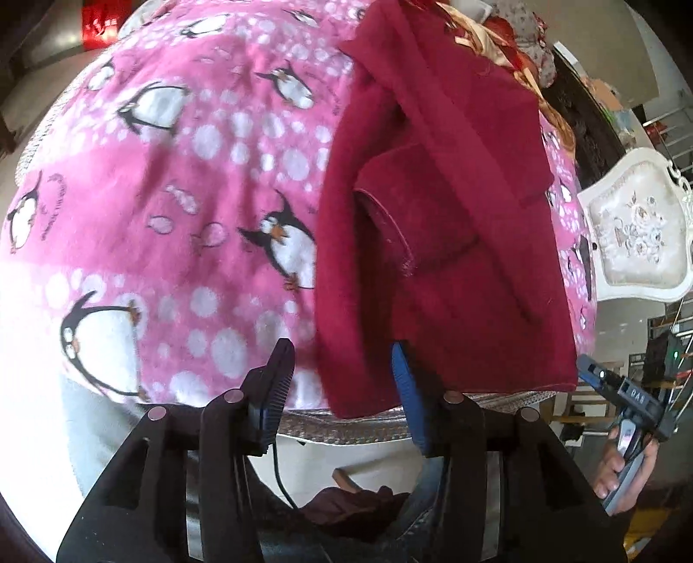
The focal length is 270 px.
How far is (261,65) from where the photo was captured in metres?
0.156

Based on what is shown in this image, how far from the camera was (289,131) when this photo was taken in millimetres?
163

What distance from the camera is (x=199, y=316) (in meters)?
0.108

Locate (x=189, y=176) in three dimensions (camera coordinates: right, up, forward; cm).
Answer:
(-8.4, 5.8, 11.9)

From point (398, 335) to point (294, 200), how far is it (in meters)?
0.105

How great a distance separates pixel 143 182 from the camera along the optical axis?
0.102m

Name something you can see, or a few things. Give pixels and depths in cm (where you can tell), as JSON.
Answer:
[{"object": "blanket", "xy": [182, 208], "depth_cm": 11.4}, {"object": "red garment", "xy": [438, 225], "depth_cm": 17.1}, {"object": "white ornate chair", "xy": [637, 234]}]

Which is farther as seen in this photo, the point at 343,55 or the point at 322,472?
the point at 322,472

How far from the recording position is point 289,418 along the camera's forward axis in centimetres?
13.3

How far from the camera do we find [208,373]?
104mm

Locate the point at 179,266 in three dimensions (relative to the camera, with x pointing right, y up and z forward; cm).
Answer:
(-7.6, 0.8, 10.8)

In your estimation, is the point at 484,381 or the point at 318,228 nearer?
the point at 318,228

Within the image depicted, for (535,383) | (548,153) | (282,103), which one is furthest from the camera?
(548,153)

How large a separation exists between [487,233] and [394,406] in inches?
6.11

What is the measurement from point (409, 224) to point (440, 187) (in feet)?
0.169

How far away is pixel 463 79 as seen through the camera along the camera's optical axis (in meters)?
0.262

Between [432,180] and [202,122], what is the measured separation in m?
0.163

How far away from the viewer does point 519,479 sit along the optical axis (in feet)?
0.148
